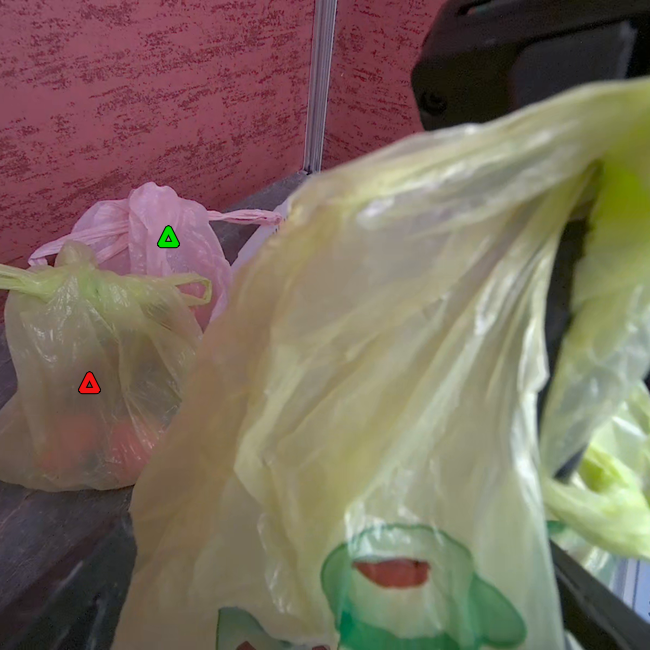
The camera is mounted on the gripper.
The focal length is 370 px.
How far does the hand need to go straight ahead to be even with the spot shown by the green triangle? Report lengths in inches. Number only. 14.7
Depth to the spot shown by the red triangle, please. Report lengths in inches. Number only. 12.8
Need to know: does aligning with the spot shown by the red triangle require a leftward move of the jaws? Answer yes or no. Yes.
